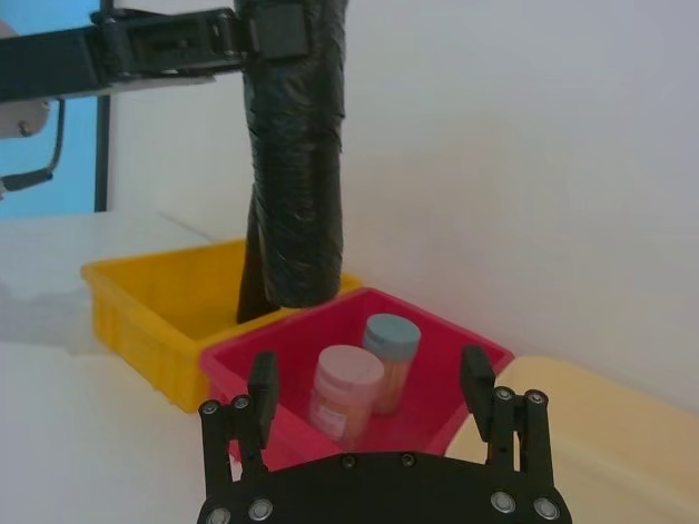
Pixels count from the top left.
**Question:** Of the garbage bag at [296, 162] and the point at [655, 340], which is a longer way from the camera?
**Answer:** point at [655, 340]

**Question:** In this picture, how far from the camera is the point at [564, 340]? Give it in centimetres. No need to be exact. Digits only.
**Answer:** 45

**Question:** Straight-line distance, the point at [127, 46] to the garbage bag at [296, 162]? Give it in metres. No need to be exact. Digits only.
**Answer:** 0.08

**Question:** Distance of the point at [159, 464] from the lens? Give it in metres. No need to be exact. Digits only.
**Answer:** 0.31

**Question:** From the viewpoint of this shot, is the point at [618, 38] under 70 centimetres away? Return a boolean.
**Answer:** True

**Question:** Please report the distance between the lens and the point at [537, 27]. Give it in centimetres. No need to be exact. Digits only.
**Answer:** 42

